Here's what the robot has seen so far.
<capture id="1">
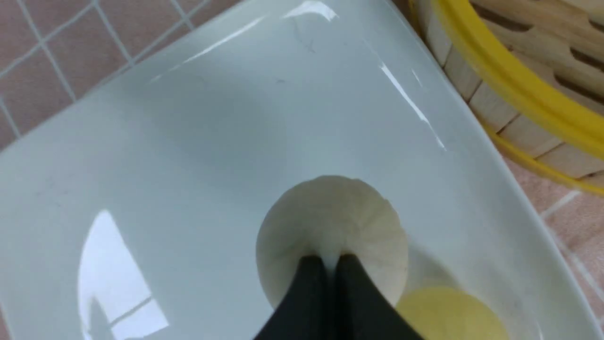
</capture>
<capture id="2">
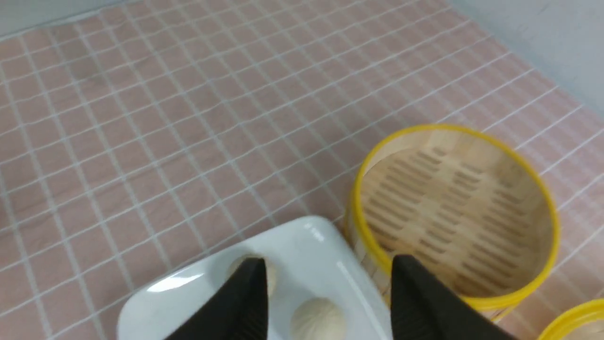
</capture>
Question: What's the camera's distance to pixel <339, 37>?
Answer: 78.2 cm or so.

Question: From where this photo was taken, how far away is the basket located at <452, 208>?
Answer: Roughly 52.4 cm from the viewpoint.

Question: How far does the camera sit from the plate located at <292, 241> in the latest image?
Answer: Depth: 49.8 cm.

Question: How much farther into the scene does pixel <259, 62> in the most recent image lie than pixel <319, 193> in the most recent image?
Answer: 16.8 cm.

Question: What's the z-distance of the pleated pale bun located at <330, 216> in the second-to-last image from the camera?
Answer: About 12.0 cm.

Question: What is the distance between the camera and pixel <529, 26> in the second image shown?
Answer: Estimated at 70.2 cm.

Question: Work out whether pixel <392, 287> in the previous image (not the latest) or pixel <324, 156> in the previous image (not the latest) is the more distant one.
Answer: Pixel <324, 156> in the previous image (not the latest) is further away.

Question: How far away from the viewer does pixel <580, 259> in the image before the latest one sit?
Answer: Roughly 20.0 cm from the viewpoint.

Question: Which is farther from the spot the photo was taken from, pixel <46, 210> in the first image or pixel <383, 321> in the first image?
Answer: Pixel <46, 210> in the first image, it's more distant.

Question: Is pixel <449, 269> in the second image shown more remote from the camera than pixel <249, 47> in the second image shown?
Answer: no

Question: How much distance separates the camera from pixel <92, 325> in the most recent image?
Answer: It's about 43.4 cm away.

